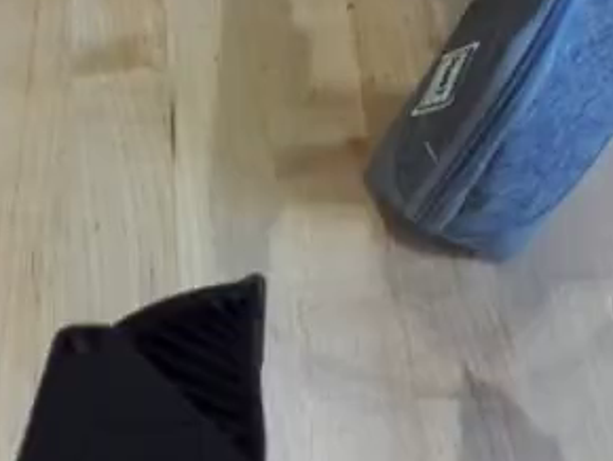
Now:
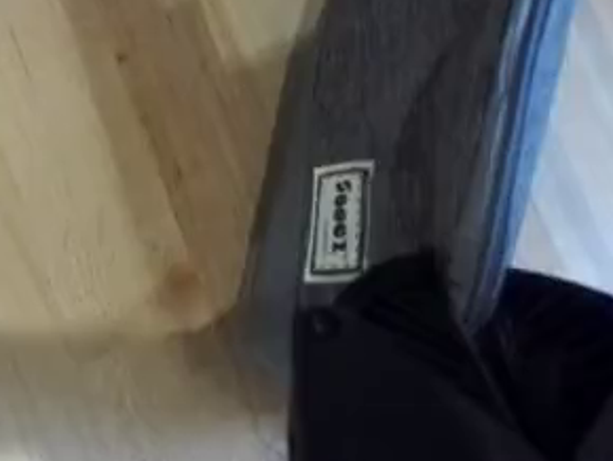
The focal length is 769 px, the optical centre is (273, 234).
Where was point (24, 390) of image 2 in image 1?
[236, 180]
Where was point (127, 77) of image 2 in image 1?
[352, 17]
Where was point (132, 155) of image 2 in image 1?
[343, 63]
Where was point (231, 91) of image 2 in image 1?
[422, 39]
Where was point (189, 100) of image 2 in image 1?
[391, 39]
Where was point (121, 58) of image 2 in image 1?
[351, 5]
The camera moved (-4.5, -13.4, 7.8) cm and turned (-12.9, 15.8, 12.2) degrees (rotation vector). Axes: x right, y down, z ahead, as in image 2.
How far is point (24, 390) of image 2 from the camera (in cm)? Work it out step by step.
In image 1: (236, 180)
Lens distortion: small
Corrected for the turn = (236, 180) rotated by (12.9, -15.8, -12.2) degrees = (-23, 26)
Disparity in y = 26 − 390 = -364 px
Pixels from centre = 26 − 234 = -208 px
Depth = (focal length × move down − pixels from centre × move ahead) ÷ disparity = (769 × (-13.4) − (-208) × 7.8) ÷ (-364) = (-10304.6 − (-1622.4)) ÷ (-364) = -8682.2 ÷ (-364) = 23.9 cm
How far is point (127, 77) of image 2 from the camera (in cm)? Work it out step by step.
In image 1: (352, 17)
Lens distortion: small
Corrected for the turn = (352, 17) rotated by (12.9, -15.8, -12.2) degrees = (62, -182)
Disparity in y = -182 − 77 = -259 px
Pixels from centre = -182 − 234 = -416 px
Depth = (focal length × move down − pixels from centre × move ahead) ÷ disparity = (769 × (-13.4) − (-416) × 7.8) ÷ (-259) = (-10304.6 − (-3244.8)) ÷ (-259) = -7059.8 ÷ (-259) = 27.3 cm
